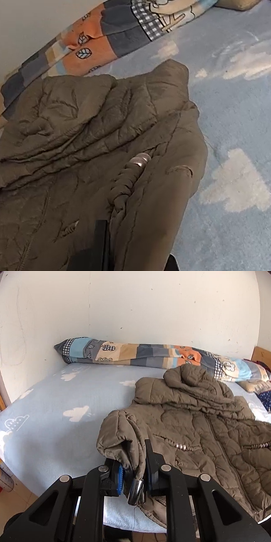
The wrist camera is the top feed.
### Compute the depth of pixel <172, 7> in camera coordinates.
775 millimetres

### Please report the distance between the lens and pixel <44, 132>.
485 millimetres

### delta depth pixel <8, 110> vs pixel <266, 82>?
536 millimetres

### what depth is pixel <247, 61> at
500 millimetres

